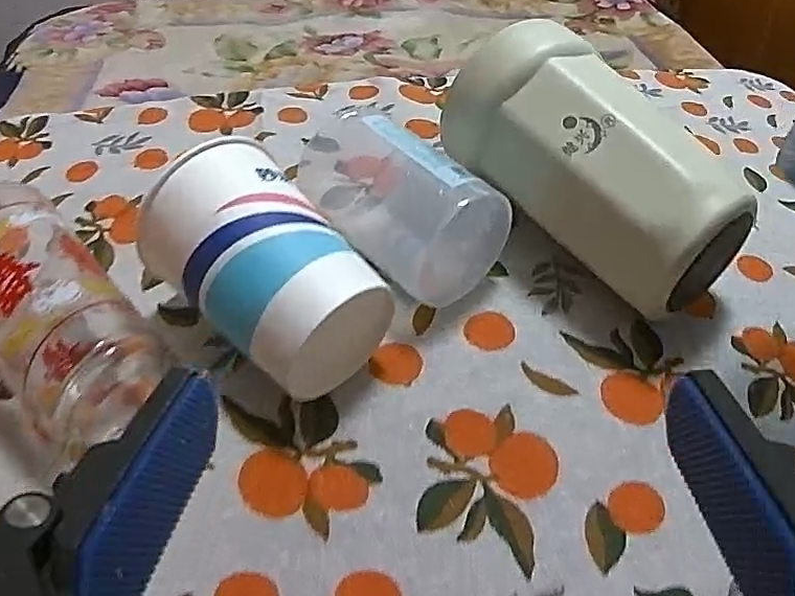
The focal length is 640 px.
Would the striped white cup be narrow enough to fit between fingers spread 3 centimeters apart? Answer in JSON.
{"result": false}
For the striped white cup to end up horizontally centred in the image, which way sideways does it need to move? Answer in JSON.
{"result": "right"}
